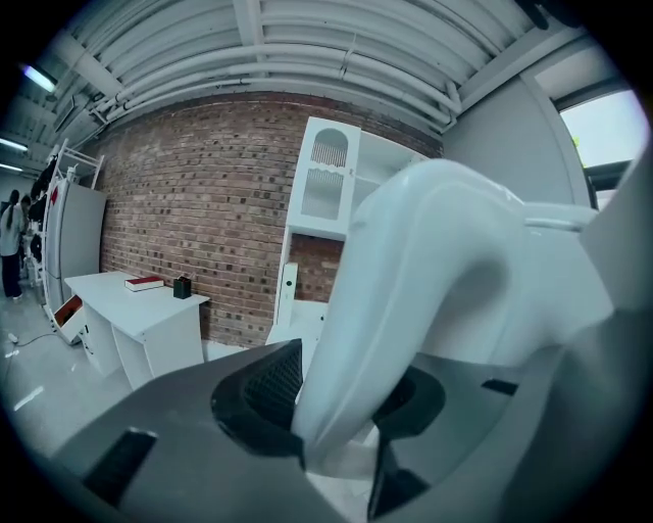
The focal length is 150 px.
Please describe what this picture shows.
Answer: A fisheye view shows a gripper holding a smooth, curved white object in a room with a brick wall, white furniture and exposed ceiling pipes.
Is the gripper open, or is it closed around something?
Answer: Closed around a white object
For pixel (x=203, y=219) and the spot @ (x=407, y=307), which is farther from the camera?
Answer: pixel (x=203, y=219)
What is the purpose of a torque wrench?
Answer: A torque wrench is used to tighten fasteners to a specified torque.
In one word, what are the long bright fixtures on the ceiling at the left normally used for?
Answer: Lighting
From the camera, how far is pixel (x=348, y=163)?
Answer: ~74.5 cm
